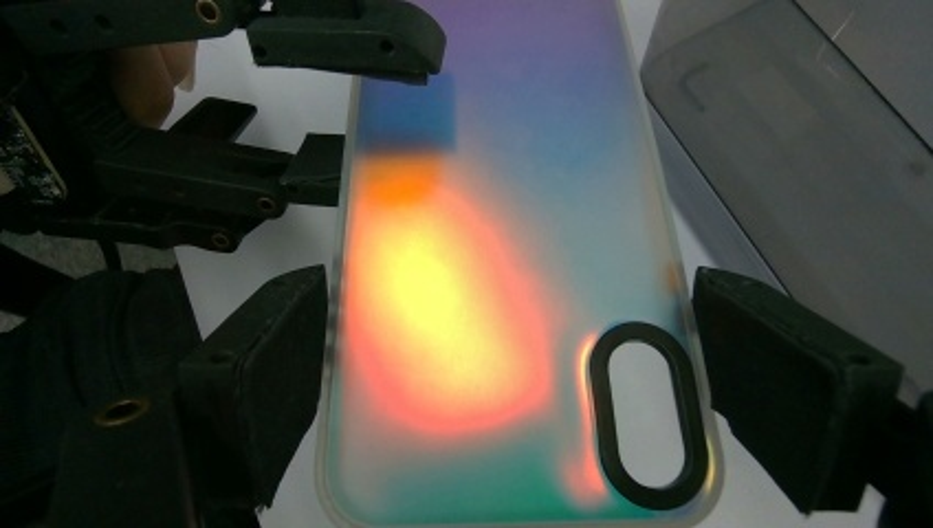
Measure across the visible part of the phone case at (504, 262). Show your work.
Real span ~ 6.4 cm
Edge pixels: (337, 262), (678, 262)
Span in the image = 678 - 337 = 341 px
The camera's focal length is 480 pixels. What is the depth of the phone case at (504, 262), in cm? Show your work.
Depth = focal length * real span / span in the image = 480 * 6.4 / 341 = 9.0 cm
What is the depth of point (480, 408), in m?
0.079
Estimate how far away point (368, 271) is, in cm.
8.8
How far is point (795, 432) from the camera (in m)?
0.066
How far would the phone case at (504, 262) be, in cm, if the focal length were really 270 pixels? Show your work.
Depth = focal length * real span / span in the image = 270 * 6.4 / 341 = 5.1 cm
